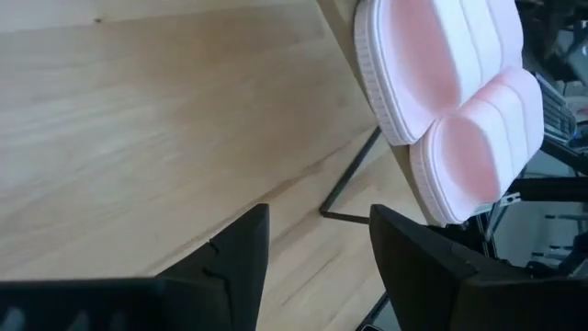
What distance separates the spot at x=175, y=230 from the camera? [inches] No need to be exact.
10

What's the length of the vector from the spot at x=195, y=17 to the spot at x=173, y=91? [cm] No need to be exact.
8

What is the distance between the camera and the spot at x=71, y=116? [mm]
209

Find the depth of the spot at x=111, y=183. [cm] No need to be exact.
22

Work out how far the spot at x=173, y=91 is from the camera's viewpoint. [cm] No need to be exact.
26

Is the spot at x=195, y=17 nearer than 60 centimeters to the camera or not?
Yes.

